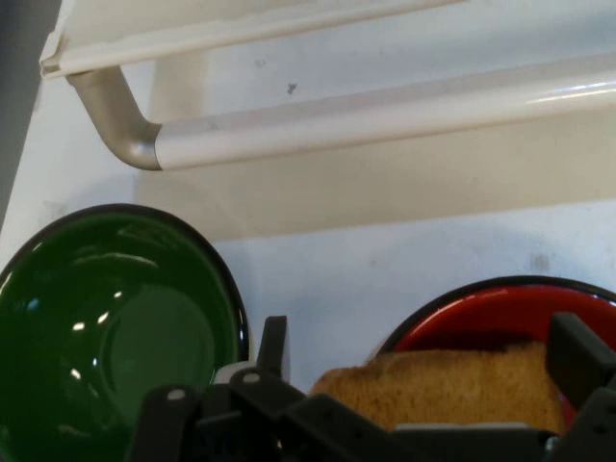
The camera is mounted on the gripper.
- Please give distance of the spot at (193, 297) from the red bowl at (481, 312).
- Somewhere around 6.7 inches.
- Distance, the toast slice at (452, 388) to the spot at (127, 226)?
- I'd say 7.5 inches.
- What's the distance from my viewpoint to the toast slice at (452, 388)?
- 10.0 inches, roughly.
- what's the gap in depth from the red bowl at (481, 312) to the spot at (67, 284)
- 3.2 inches farther.
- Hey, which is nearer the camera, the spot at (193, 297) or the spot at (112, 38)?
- That's the spot at (112, 38).
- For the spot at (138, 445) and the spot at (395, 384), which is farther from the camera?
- Probably the spot at (395, 384).
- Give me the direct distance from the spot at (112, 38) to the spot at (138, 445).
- Roughly 6.3 inches.
